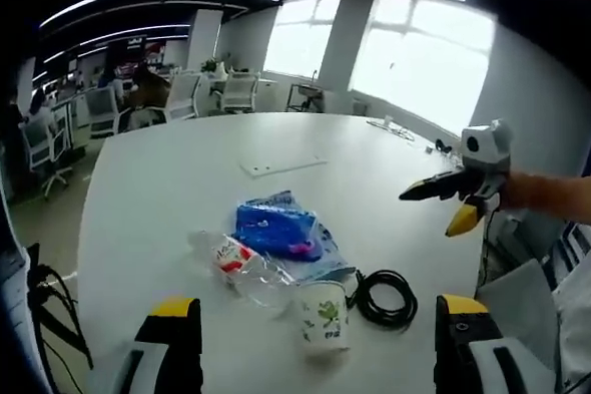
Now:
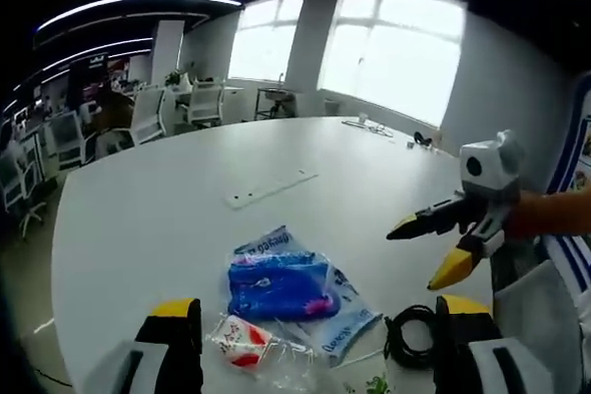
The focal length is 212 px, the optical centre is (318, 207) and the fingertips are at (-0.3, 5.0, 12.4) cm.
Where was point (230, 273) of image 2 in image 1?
[238, 212]
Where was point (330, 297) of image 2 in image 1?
[312, 243]
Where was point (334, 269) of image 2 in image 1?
[322, 227]
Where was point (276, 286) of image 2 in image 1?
[272, 228]
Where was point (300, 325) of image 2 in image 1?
[284, 261]
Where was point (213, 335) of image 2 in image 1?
[215, 245]
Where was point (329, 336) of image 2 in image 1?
[305, 274]
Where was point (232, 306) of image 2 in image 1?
[234, 235]
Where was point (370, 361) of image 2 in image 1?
[327, 286]
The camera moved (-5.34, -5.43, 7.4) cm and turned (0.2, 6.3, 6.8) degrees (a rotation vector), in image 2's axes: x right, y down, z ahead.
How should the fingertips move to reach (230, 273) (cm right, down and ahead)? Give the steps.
Match in image 1: (238, 212)
Lens distortion: too large to triangulate
Depth by eye ≈ 23.2 cm
Right of the camera ≈ -10.7 cm
Down from the camera ≈ 8.0 cm
Offset = (right, down, depth) - fingertips = (-10.7, 8.0, 23.2) - (-0.3, 5.0, 12.4) = (-10.4, 3.0, 10.8) cm
Between the fingers? no
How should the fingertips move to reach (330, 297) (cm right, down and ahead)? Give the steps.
Match in image 1: (312, 243)
Lens distortion: too large to triangulate
Depth by eye ≈ 25.6 cm
Right of the camera ≈ 1.5 cm
Down from the camera ≈ 11.6 cm
Offset = (right, down, depth) - fingertips = (1.5, 11.6, 25.6) - (-0.3, 5.0, 12.4) = (1.8, 6.6, 13.2) cm
Between the fingers? no
